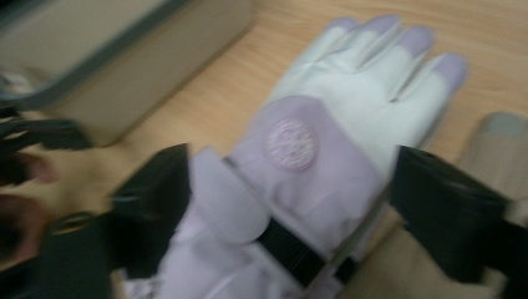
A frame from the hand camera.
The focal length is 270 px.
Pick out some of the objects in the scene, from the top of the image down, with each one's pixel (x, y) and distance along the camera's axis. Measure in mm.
- gray plastic bin: [99, 65], 225 mm
- white and lavender glove: [310, 166], 147 mm

